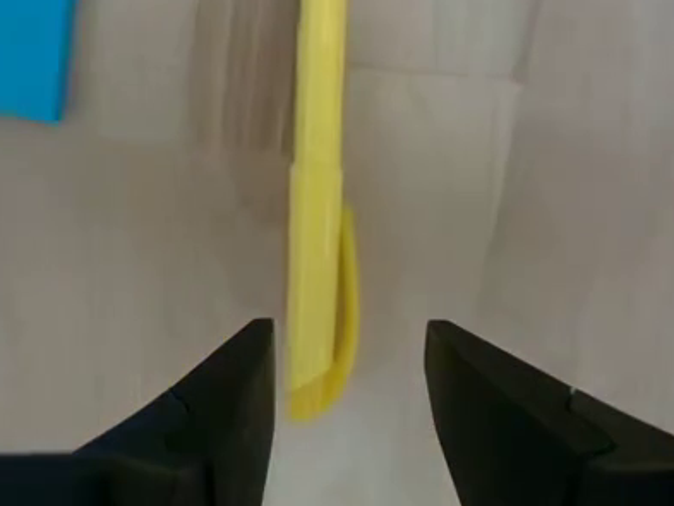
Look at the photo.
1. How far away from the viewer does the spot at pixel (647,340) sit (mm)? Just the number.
151
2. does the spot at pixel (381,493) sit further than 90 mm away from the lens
yes
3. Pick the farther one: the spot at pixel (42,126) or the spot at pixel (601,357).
spot at pixel (601,357)
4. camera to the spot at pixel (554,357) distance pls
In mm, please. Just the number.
151
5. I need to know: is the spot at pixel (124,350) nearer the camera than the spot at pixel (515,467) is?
no
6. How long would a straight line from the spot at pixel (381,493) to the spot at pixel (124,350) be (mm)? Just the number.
84
